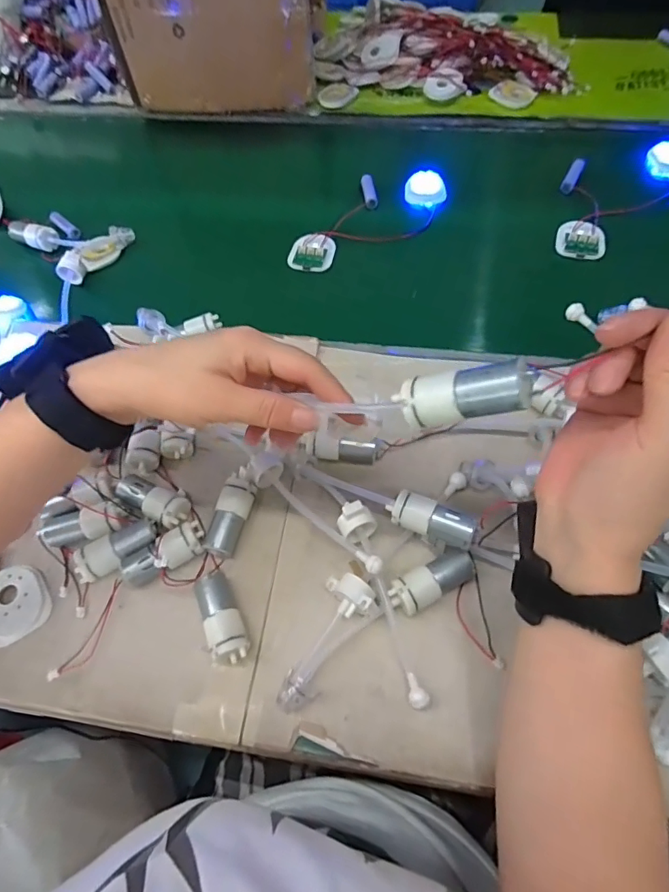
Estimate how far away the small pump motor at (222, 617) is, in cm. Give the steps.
Opposite edges: (208, 573), (234, 664)
Physical span: about 6.8 cm
Apparent span = sqrt((234 - 208)^2 + (664 - 573)^2) = 95 px
Focal length: about 490 px
Depth = focal length * physical span / apparent span = 490 * 6.8 / 95 = 35.1 cm
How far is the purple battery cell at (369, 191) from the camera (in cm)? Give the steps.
Opposite edges: (364, 173), (373, 209)
Physical span: about 4.5 cm
Apparent span = sqrt((373 - 364)^2 + (209 - 173)^2) = 37 px
Depth = focal length * physical span / apparent span = 490 * 4.5 / 37 = 59.6 cm
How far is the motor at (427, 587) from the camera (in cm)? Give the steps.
Opposite edges: (392, 605), (472, 558)
Physical span: about 6.6 cm
Apparent span = sqrt((472 - 392)^2 + (605 - 558)^2) = 93 px
Depth = focal length * physical span / apparent span = 490 * 6.6 / 93 = 34.8 cm
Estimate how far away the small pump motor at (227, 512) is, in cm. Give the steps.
Opposite edges: (248, 469), (214, 556)
Physical span: about 7.4 cm
Apparent span = sqrt((248 - 214)^2 + (556 - 469)^2) = 93 px
Depth = focal length * physical span / apparent span = 490 * 7.4 / 93 = 39.0 cm
